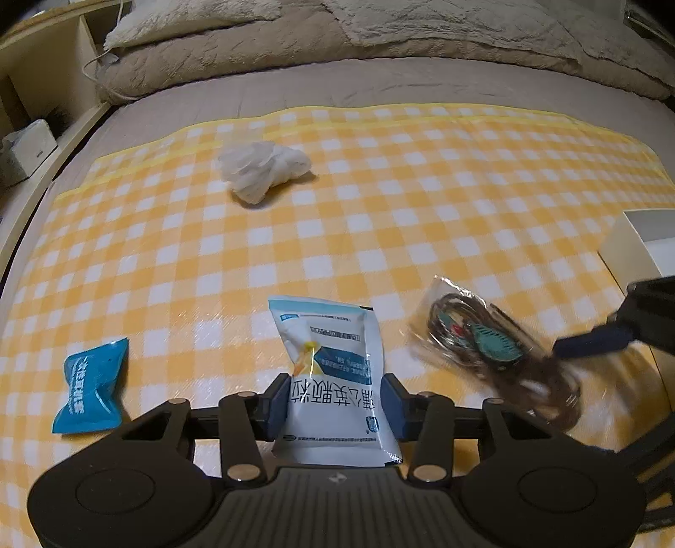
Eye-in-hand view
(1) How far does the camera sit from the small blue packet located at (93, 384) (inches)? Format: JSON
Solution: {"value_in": 5.8}
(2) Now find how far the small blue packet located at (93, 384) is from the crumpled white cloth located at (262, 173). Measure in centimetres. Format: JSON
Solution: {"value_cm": 19.8}
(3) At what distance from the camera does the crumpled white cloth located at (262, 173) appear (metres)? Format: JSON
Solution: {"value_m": 0.231}
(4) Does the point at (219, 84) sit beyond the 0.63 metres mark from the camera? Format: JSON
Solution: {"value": false}
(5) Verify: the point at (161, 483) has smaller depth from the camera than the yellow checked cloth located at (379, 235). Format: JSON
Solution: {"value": true}
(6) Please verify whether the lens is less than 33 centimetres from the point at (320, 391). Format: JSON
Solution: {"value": true}
